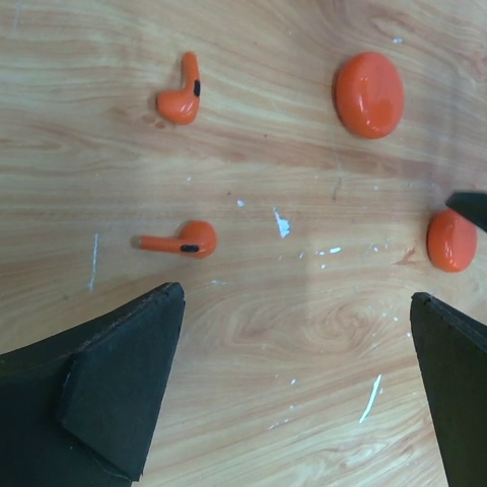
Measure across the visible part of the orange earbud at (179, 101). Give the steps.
Physical size ≈ 2.3 cm
Edge pixels: (168, 119), (198, 73)
Size in pixels = √((198 − 168)² + (119 − 73)²) = 55 px
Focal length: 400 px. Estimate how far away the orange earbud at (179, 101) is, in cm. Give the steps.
Distance = focal length × physical size ÷ size in pixels = 400 × 2.3 ÷ 55 = 16.7 cm
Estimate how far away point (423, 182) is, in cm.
29.4
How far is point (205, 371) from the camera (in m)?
0.185
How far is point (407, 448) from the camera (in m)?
0.295
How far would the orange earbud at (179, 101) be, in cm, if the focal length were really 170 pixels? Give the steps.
Distance = focal length × physical size ÷ size in pixels = 170 × 2.3 ÷ 55 = 7.1 cm
